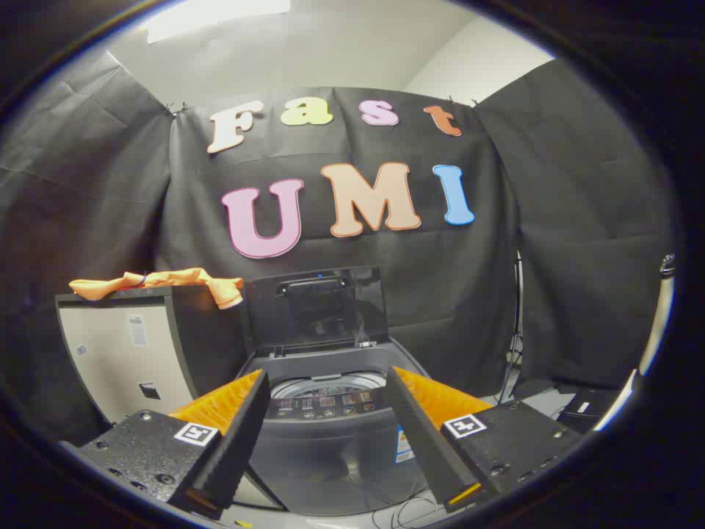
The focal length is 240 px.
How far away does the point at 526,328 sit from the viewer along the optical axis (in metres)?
0.948

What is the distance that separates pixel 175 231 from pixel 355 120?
90.0 centimetres

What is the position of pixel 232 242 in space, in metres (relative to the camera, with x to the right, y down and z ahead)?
(-0.416, -0.091, 0.763)

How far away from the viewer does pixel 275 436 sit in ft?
0.879

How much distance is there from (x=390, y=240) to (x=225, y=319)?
0.598 meters

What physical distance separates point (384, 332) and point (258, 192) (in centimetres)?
67.2

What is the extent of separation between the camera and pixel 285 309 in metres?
0.556

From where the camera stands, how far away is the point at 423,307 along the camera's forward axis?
2.716ft

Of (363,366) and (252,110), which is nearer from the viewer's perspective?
(363,366)

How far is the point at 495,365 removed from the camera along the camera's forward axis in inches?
35.15

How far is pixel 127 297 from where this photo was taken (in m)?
0.231

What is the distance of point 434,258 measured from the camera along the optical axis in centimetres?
85.0

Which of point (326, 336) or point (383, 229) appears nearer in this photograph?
point (326, 336)

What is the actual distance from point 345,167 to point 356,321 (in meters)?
0.613

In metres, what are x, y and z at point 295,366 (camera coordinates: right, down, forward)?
(-0.130, 0.277, 0.507)

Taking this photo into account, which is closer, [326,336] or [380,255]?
[326,336]

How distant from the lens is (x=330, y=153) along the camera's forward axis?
0.821m
